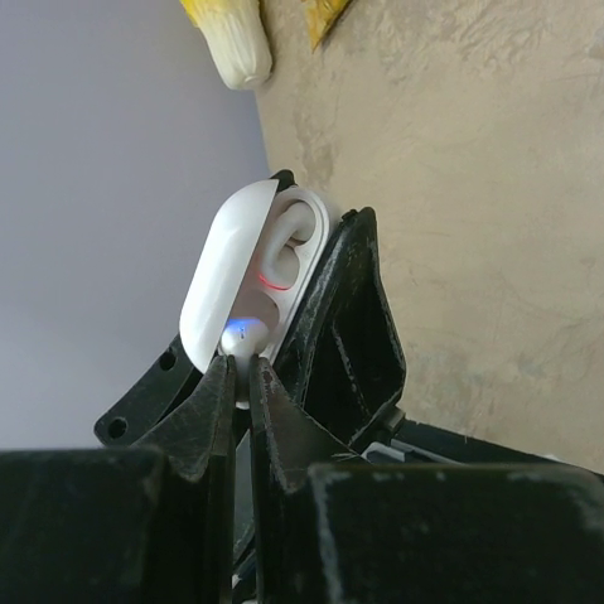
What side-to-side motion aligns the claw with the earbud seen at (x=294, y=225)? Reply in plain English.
1.4 cm to the right or so.
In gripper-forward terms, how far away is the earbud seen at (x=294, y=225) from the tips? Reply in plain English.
Estimated 2.8 cm.
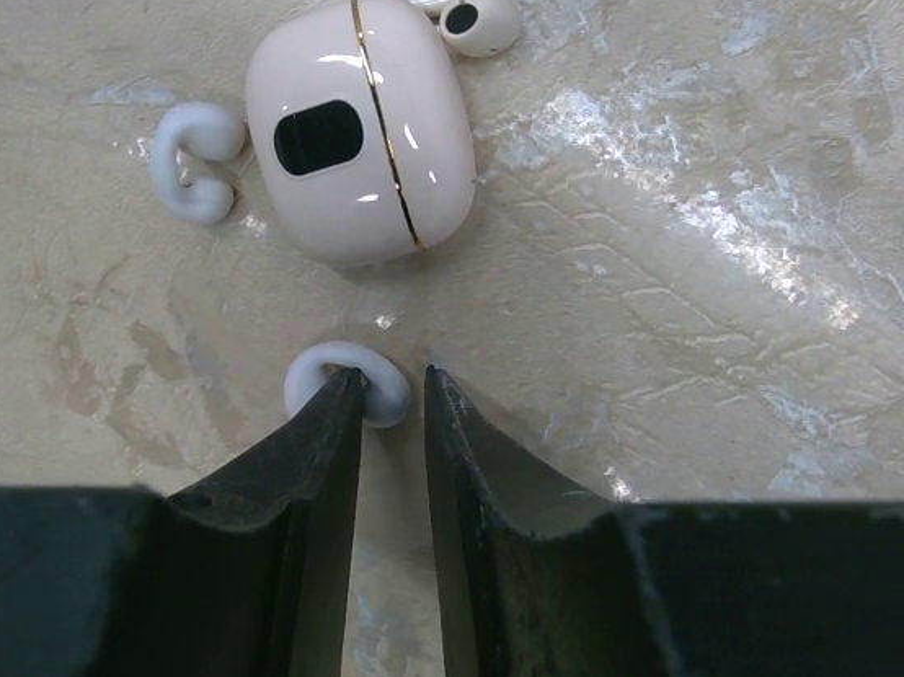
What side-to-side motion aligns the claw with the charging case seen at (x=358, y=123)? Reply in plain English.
0.6 cm to the left or so.
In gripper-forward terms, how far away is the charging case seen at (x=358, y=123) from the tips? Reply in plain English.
Estimated 2.6 cm.
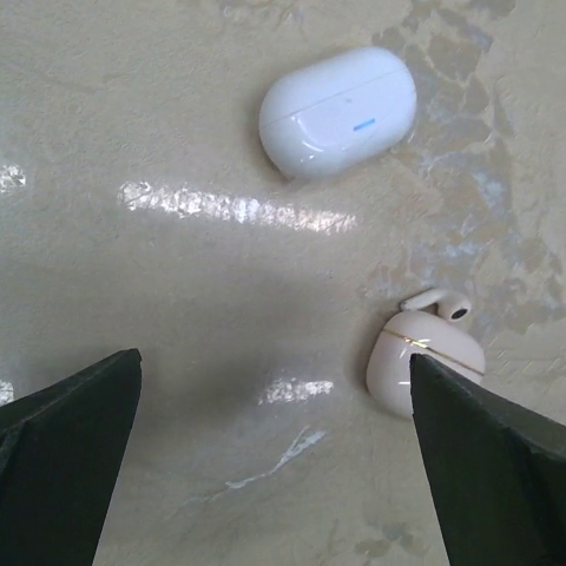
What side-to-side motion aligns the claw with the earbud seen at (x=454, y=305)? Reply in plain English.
7.7 cm to the right or so.
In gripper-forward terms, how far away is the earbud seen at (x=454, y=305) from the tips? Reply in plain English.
Estimated 4.7 cm.
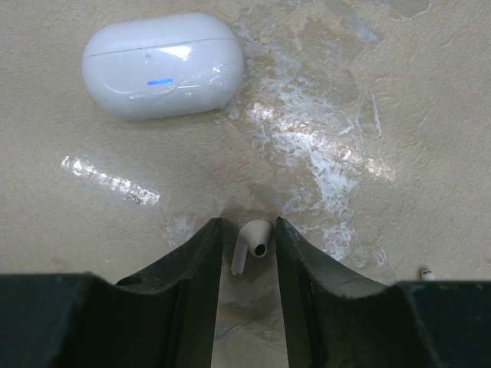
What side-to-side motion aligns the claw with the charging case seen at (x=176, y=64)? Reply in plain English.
2.8 cm to the left or so.
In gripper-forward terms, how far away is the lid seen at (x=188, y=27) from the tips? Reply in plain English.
Estimated 4.2 cm.
